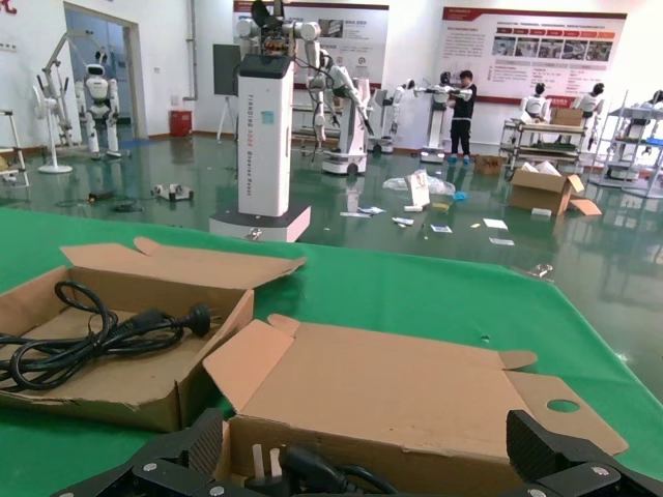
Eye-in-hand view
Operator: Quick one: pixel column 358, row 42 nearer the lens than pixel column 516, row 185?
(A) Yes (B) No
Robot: B
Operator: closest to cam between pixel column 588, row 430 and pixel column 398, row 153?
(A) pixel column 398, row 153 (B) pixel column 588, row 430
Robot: B
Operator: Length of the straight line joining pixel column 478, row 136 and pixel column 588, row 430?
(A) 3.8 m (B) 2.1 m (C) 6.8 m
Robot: C
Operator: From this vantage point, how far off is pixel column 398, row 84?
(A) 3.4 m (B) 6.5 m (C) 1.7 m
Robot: B
